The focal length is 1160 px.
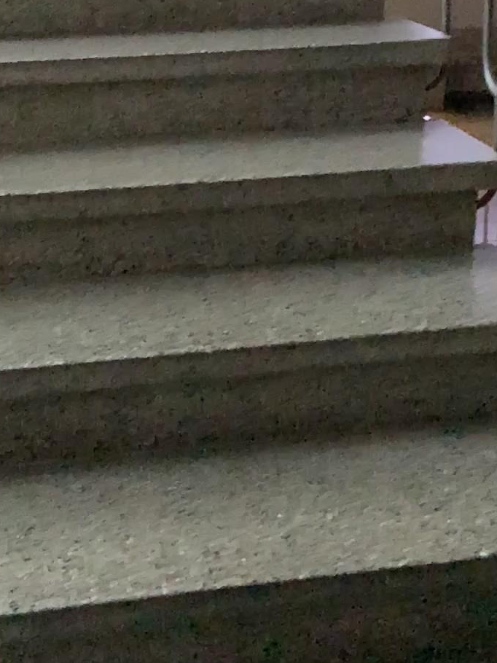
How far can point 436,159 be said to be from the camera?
1.92m

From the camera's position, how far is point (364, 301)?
171cm

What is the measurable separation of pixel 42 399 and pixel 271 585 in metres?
0.41

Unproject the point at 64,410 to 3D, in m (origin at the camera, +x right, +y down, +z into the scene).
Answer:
(-0.25, 0.11, 1.57)

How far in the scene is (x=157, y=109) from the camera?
79.9 inches

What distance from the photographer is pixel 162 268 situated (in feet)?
6.00

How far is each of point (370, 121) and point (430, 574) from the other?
963mm

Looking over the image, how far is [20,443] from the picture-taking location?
5.18ft

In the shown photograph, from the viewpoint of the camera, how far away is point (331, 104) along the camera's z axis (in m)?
2.07

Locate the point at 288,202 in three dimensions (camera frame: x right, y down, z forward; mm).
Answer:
(64, -205, 1844)

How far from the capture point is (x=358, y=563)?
1.38 m

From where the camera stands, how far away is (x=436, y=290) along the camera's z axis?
176 cm

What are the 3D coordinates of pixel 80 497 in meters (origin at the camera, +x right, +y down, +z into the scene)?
(-0.22, 0.21, 1.52)

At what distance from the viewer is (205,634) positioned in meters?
1.38
